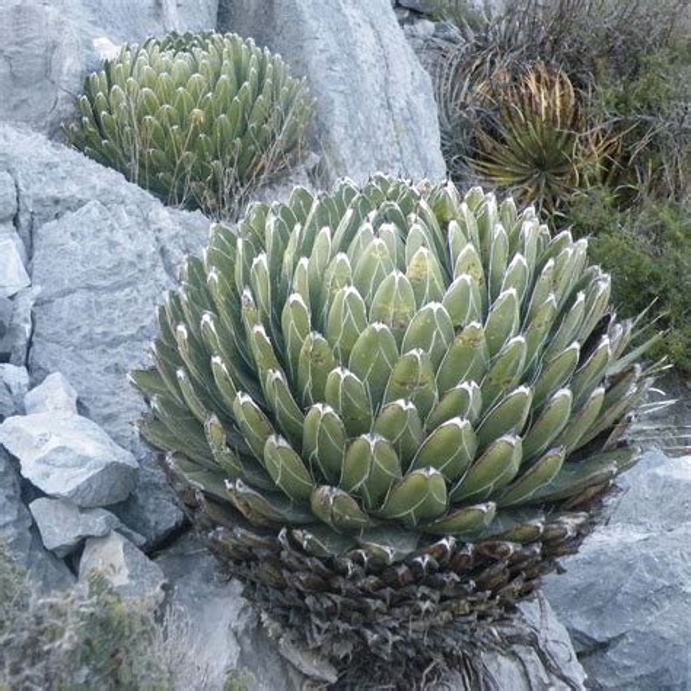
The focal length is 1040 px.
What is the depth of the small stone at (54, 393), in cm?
313.3
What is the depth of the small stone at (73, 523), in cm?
279.3
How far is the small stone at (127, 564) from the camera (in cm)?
276.2
